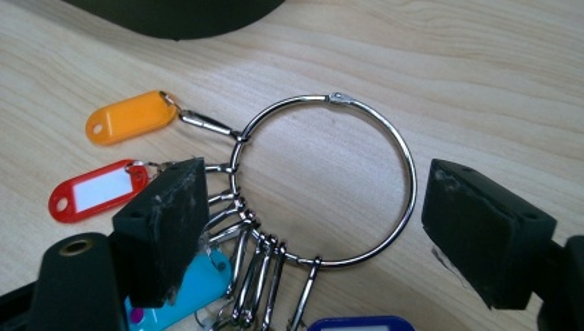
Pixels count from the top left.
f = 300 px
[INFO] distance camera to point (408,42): 170 mm
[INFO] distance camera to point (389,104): 158 mm
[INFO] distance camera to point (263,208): 141 mm
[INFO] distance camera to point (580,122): 156 mm
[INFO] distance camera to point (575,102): 159 mm
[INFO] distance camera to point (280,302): 128 mm
